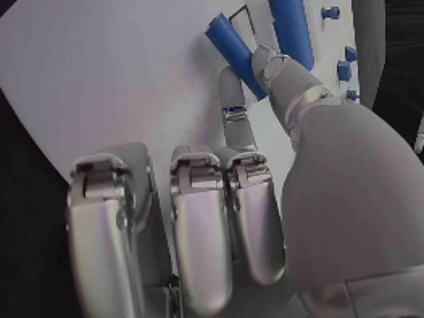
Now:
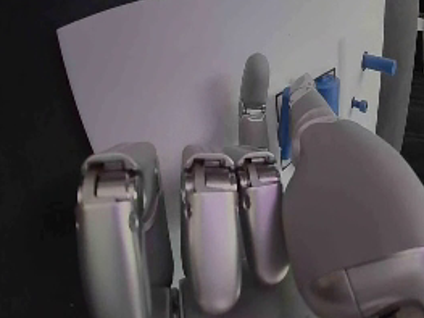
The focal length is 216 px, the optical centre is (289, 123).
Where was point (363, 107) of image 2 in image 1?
[335, 14]
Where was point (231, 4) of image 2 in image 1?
out of view
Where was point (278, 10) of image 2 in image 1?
out of view
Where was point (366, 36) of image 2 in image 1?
out of view
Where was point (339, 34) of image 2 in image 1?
out of view
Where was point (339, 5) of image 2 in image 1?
out of view
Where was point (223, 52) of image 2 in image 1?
out of view
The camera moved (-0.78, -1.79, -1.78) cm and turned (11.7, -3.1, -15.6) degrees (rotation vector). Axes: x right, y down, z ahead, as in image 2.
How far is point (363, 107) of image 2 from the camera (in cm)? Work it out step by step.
Same point in image 1: (335, 14)
Lens distortion: too large to triangulate
Depth ~ 26.6 cm
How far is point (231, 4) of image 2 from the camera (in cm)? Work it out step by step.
Same point in image 1: out of view, so can't triangulate
Depth ~ 12.6 cm
